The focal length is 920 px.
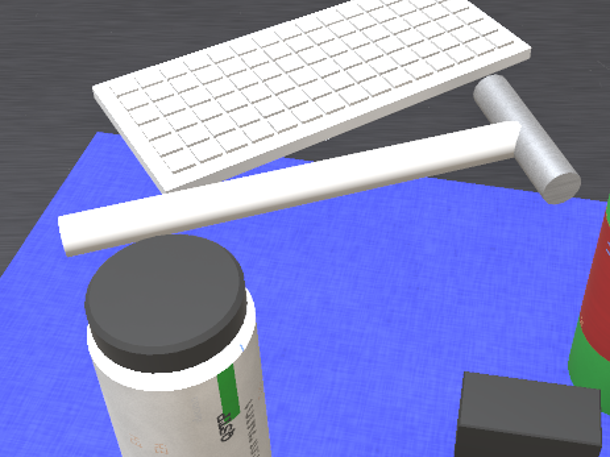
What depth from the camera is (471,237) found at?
56.4 cm

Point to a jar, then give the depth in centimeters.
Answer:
(183, 387), 33.8 centimeters

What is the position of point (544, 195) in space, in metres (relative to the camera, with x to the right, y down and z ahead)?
(0.152, -0.021, 0.572)

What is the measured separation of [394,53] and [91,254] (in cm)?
26.7

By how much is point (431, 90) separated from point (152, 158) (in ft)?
0.671

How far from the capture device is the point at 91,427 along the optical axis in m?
0.482

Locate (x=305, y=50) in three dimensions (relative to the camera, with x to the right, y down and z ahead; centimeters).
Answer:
(0.0, -13.3, 68.3)

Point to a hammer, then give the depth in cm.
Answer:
(337, 178), 57.6 cm

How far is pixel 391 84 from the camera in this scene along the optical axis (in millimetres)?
652

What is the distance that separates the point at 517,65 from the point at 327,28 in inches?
5.90

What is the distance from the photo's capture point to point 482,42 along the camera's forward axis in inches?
26.92

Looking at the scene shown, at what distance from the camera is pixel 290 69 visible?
26.27 inches

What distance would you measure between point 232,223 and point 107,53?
0.220 metres

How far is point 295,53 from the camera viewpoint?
2.247 feet

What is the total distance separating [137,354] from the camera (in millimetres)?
328

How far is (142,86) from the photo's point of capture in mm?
658
